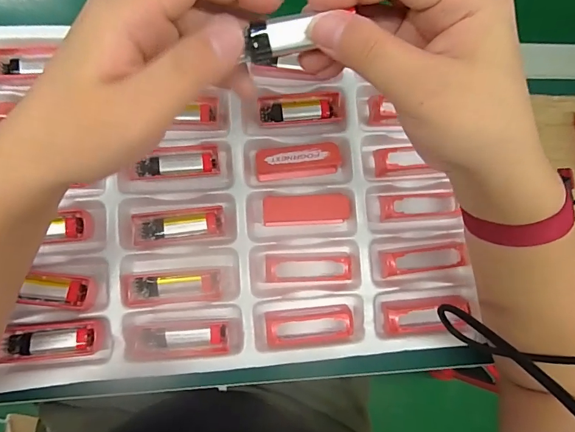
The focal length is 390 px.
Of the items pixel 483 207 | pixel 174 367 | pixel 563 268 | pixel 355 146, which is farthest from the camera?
pixel 355 146

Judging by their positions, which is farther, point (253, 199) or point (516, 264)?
point (253, 199)

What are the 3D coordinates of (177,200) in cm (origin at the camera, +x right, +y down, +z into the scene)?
(-9.9, -1.4, 36.0)

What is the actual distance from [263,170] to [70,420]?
0.364 meters

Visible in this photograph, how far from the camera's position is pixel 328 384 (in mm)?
471

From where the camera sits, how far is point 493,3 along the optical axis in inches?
6.89

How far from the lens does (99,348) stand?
335 mm

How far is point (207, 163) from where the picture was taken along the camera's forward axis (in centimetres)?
36.1

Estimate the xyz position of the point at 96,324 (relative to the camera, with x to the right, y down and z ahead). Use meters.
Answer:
(-0.162, 0.093, 0.338)

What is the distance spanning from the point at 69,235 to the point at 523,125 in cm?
35.0

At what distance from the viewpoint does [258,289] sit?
36.1 centimetres

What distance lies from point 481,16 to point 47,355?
389 mm

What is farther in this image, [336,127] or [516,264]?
[336,127]

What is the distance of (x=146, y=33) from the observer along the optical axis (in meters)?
0.179

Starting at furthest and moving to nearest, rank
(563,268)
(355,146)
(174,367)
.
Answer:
(355,146) → (174,367) → (563,268)

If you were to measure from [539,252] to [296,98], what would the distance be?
0.799 ft

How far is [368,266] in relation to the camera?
36.4cm

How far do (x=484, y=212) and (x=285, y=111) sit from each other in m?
0.208

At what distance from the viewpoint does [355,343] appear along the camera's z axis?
0.356 meters

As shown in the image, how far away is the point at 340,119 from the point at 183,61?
23.1cm

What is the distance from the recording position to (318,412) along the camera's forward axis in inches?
18.76

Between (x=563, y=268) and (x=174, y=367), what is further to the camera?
(x=174, y=367)

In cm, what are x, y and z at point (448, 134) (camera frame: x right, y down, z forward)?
(7.8, -4.0, 18.9)
